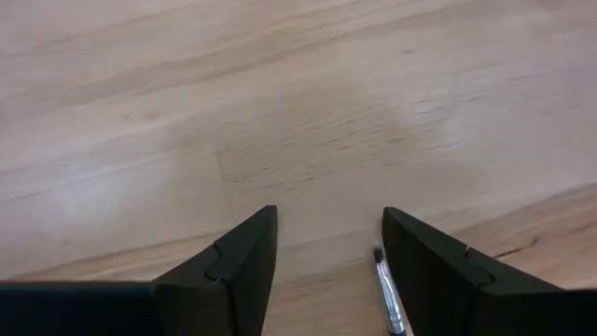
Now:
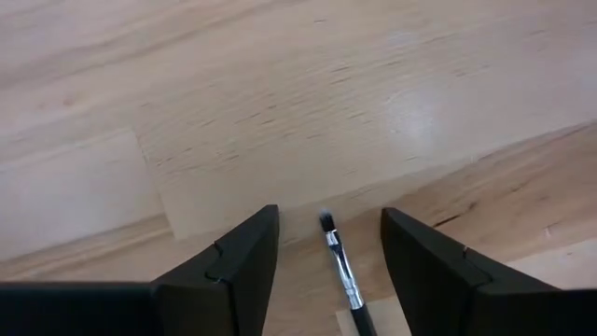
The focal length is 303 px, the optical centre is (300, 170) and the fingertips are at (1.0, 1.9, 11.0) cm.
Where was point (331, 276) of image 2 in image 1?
[381, 305]
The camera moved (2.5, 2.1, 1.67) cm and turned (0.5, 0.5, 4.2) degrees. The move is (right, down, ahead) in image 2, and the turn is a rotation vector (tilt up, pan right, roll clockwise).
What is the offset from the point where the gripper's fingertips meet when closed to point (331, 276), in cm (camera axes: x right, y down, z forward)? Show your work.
Same point in image 1: (381, 305)
Lens distortion: small
Without the rotation = (381, 305) rotated by (-0.5, -0.5, -4.2) degrees = (388, 302)
Shift in x = 388 - 331 = 57 px
Pixels from centre = 388 - 300 = 88 px
Depth = (focal length · move right - pixels from centre · move ahead) / shift = (303 · 2.5 - 88 · 1.67) / 57 = (757.5 - 146.96) / 57 = 610.54 / 57 = 10.7 cm
Right of the camera = (x - centre x) · depth / focal length = (331 - 300) · 10.7 / 303 = 1.1 cm
Down from the camera = (y - centre y) · depth / focal length = (276 - 170) · 10.7 / 303 = 3.7 cm
Offset = (right, down, depth) - fingertips = (1.1, 3.7, 10.7) - (1.0, 1.9, 11.0) = (0.1, 1.8, -0.3) cm
Would closing now pinch that exact spot? maybe
